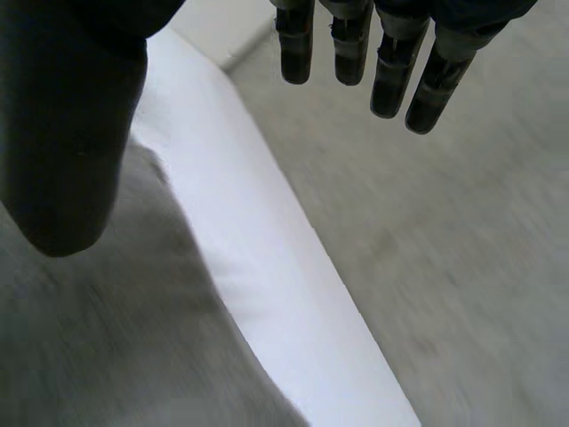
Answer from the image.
Input: Tell me the distance between point (232,29) and point (500,221). Measure in centimeters. Roughly is fine. Digits only.
Output: 70
Input: Please verify whether the lens is less than 40 cm from point (446,315). Answer yes or no.
Output: no
Input: Please tell me the depth of point (470,74) as seen from the camera. Measure in centimeters. Roughly is fine. Digits only.
Output: 62
Input: How do point (500,221) and point (232,29) compare, which is closer to the camera?
Output: point (500,221)
Input: distance camera point (537,121)
Measure in centimeters. Roughly is fine. Digits only.
Output: 56
Input: Which one's nearer, point (419,151) or point (219,23)?
Output: point (419,151)
Input: Could you tell me how far apart point (419,151) and point (470,74) really are? Measure in centimeters. Roughly is fine. Digits only.
Output: 16
Input: From point (219,23), how far is point (446,315)? Measure in centimeters. Roughly is fine. Digits only.
Output: 77
